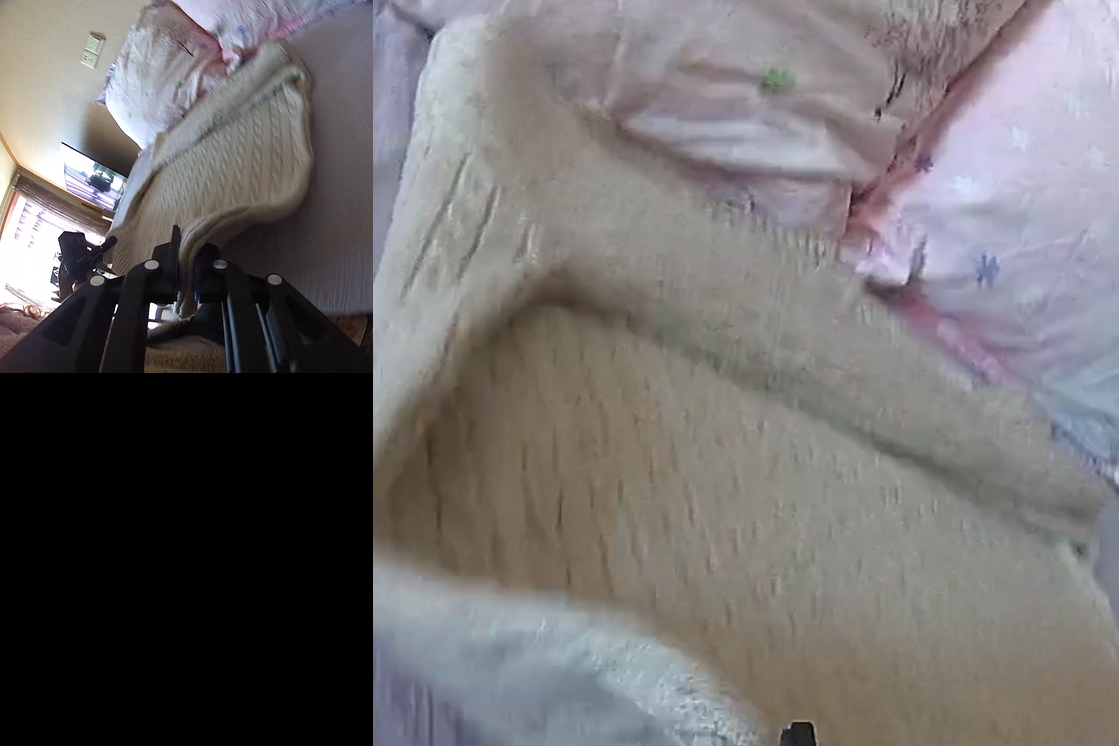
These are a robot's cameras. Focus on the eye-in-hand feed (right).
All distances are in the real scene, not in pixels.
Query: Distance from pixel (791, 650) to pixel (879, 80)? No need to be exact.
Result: 403 mm
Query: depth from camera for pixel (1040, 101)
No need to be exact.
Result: 572 mm
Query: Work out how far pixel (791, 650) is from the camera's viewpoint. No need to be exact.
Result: 225 mm
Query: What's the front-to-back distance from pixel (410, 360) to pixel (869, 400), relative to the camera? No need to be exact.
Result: 203 mm
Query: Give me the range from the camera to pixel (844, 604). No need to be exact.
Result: 263 mm
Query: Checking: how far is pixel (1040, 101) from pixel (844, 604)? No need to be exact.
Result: 465 mm
